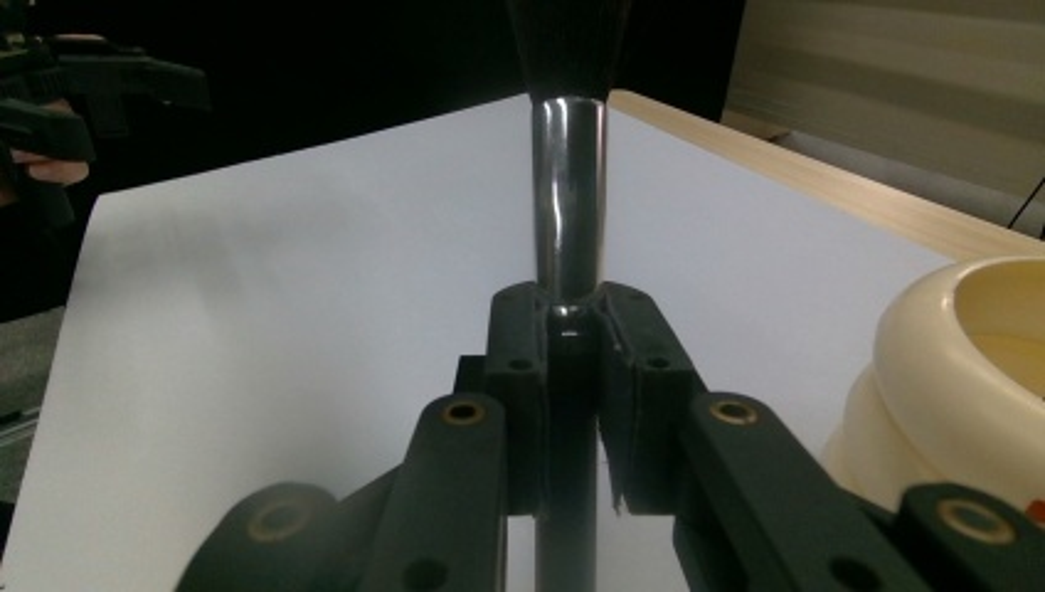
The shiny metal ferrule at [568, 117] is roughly 11 mm across.
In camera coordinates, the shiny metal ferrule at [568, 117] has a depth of 80 mm.
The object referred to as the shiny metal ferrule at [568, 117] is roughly 32 mm long.
